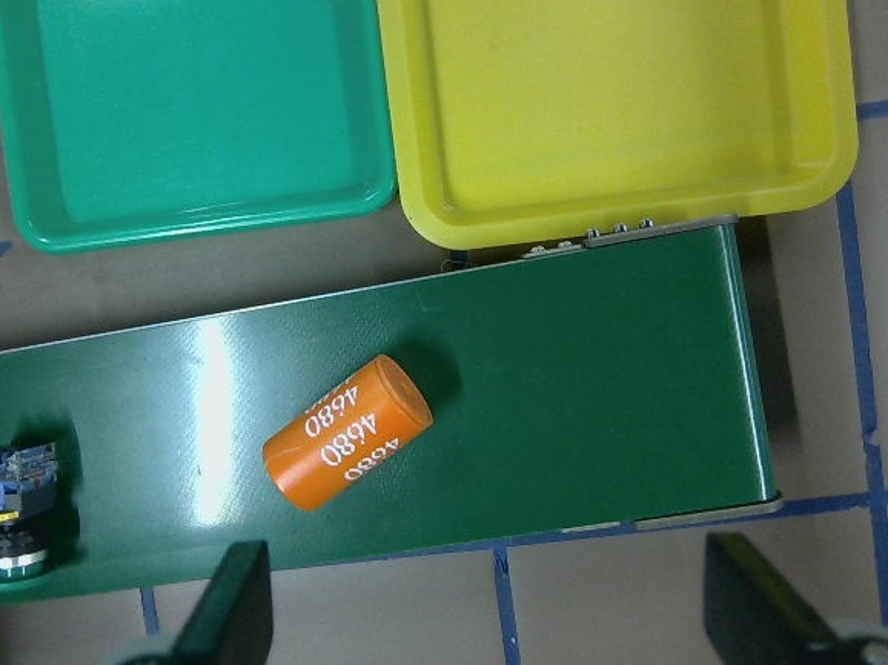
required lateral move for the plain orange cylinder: left
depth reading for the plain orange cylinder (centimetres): 36.3
